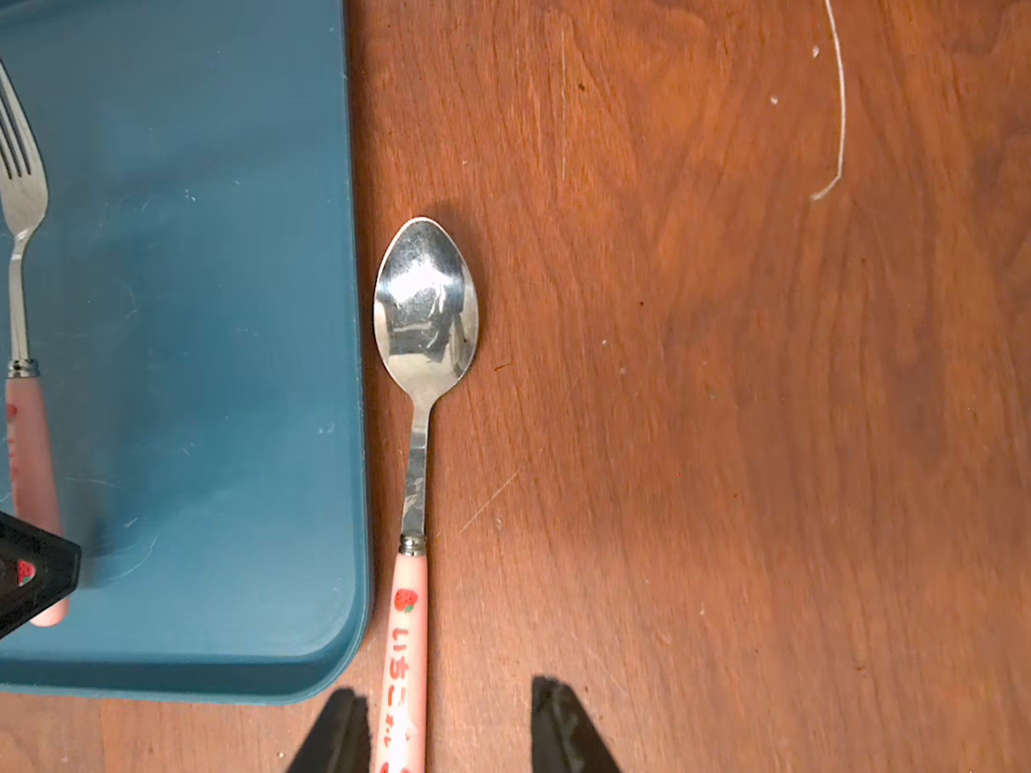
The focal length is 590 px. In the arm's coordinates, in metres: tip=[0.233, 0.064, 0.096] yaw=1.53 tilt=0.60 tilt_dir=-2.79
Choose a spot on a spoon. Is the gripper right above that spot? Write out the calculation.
Spoon: pixel (415, 511)
Spot straight below the gripper: (531, 598)
Offset right in the image ≈ -0.035 m
Offset up in the image ≈ 0.024 m
Image right, in the arm's axes = (cos(yaw), sin(yaw)) = (cos(1.53), sin(1.53)) = (0.041, 0.999)
Image up, in the arm's axes = (-sin(yaw), cos(yaw)) = (-0.999, 0.041)
Move = offset right × image right + offset up × image up = -0.035 × (0.041, 0.999) + 0.024 × (-0.999, 0.041) = (-0.025, -0.034) m
Goal = tip + move = (0.233, 0.064) + (-0.025, -0.034) = (0.208, 0.030) m
Distance to move = √((-0.025)² + (-0.034)²) = 0.042 m
Lined up (within 0.02 m)? 0.042 ≥ 0.02, so no
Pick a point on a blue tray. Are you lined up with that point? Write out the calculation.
Blue tray: pixel (233, 236)
Spot straight below the gripper: (531, 598)
Offset right in the image ≈ -0.107 m
Offset up in the image ≈ 0.111 m
Image right, in the arm's axes = (cos(yaw), sin(yaw)) = (cos(1.53), sin(1.53)) = (0.041, 0.999)
Image up, in the arm's axes = (-sin(yaw), cos(yaw)) = (-0.999, 0.041)
Move = offset right × image right + offset up × image up = -0.107 × (0.041, 0.999) + 0.111 × (-0.999, 0.041) = (-0.115, -0.102) m
Goal = tip + move = (0.233, 0.064) + (-0.115, -0.102) = (0.118, -0.038) m
Distance to move = √((-0.115)² + (-0.102)²) = 0.154 m
Lined up (within 0.02 m)? 0.154 ≥ 0.02, so no
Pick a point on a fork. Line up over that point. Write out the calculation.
Fork: pixel (33, 454)
Spot straight below the gripper: (531, 598)
Offset right in the image ≈ -0.186 m
Offset up in the image ≈ 0.037 m
Image right, in the arm's axes = (cos(yaw), sin(yaw)) = (cos(1.53), sin(1.53)) = (0.041, 0.999)
Image up, in the arm's axes = (-sin(yaw), cos(yaw)) = (-0.999, 0.041)
Move = offset right × image right + offset up × image up = -0.186 × (0.041, 0.999) + 0.037 × (-0.999, 0.041) = (-0.045, -0.184) m
Goal = tip + move = (0.233, 0.064) + (-0.045, -0.184) = (0.188, -0.120) m
Distance to move = √((-0.045)² + (-0.184)²) = 0.189 m
Lined up to begin with (within 0.02 m)? 0.189 ≥ 0.02, so no
